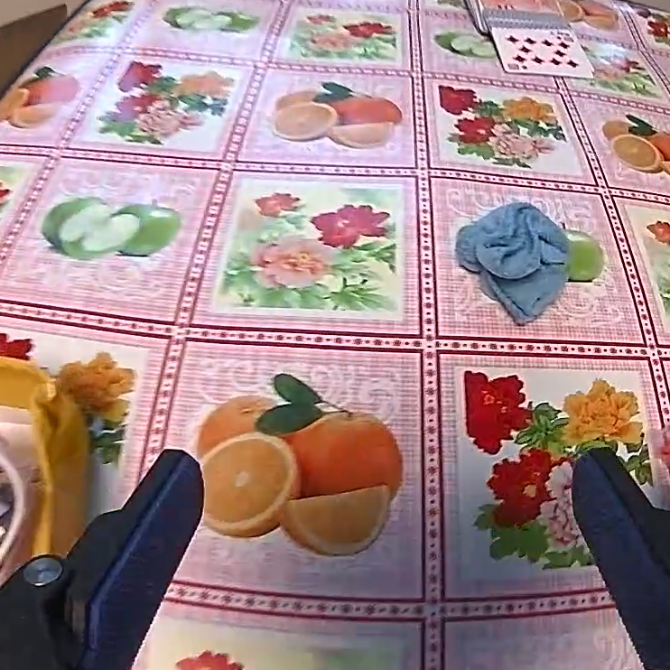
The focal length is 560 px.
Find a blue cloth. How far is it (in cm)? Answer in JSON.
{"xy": [516, 249], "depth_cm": 26.3}
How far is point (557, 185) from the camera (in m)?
0.347
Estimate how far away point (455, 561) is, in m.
0.209
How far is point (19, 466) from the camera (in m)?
0.158
